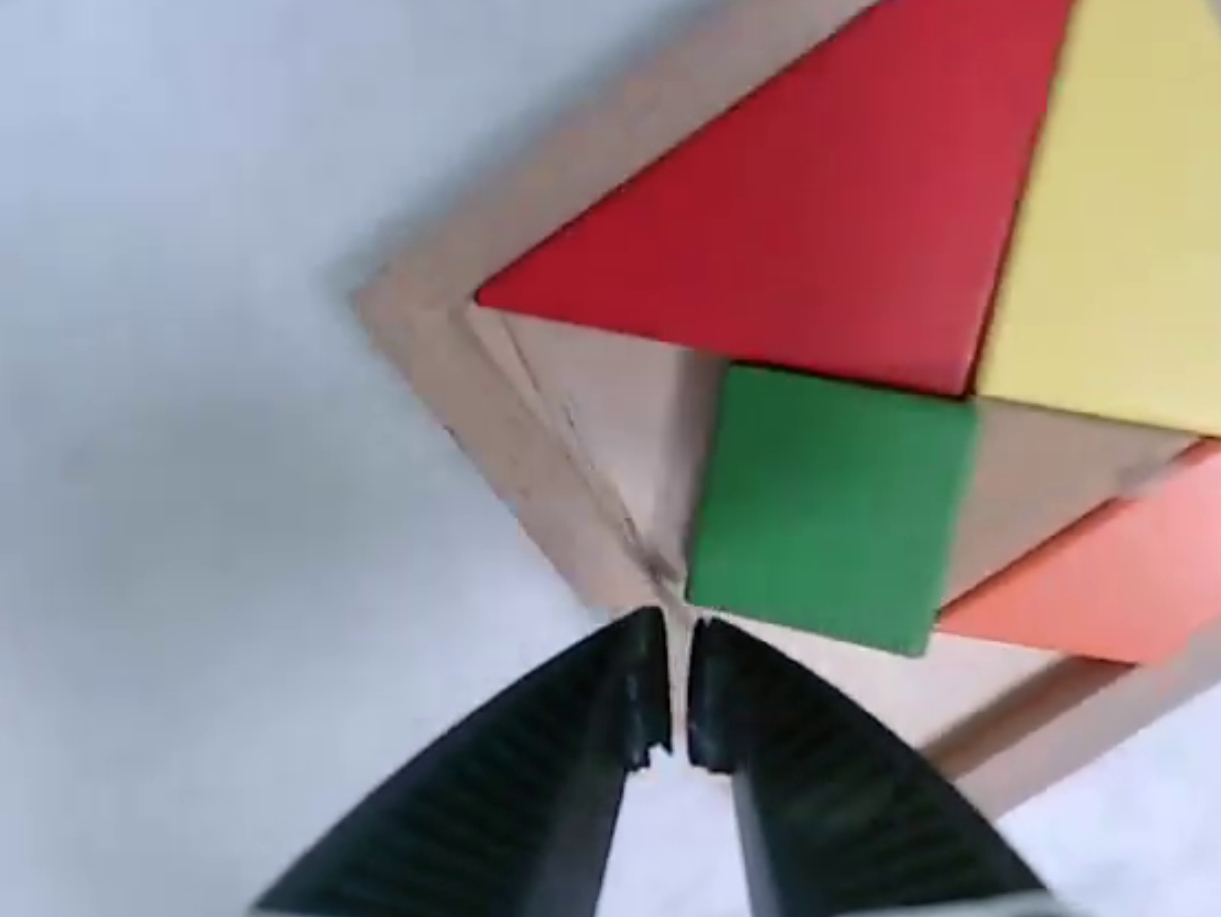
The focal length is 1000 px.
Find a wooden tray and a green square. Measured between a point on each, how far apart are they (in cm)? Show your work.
Wooden tray: pixel (516, 446), depth: about 15.0 cm
Green square: pixel (831, 499), depth: about 14.5 cm
Difference in the image plane: about 4.7 cm
Depth difference = 15.0 - 14.5 = 0.5 cm
Straight-line distance = sqrt(difference in the image plane^2 + depth difference^2) = sqrt(4.7^2 + 0.5^2) = 4.7 cm
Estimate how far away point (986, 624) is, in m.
0.15
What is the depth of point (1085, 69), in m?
0.13
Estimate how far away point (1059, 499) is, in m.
0.15
